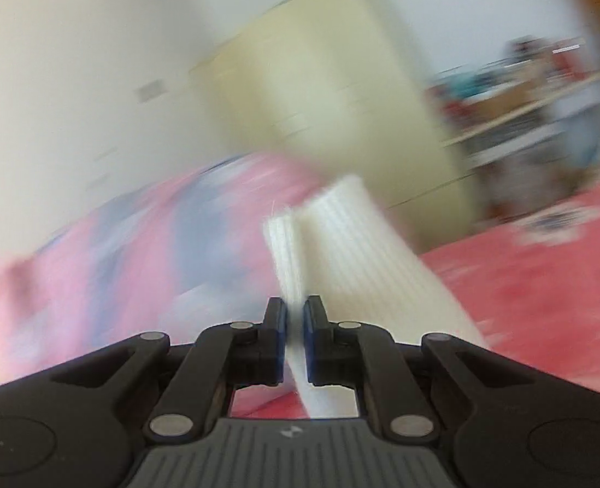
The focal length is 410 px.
Prompt: Guess how far the spot at 293,53 is from the lens. In meters, please.
Response: 1.9

Prompt: If I'm looking through this camera, how far away is the spot at 5,273 (meters)?
Response: 0.8

Prompt: Estimate, in the real 3D scene, the distance from the spot at 48,383 to the spot at 293,53. In meters, please.
Response: 2.1

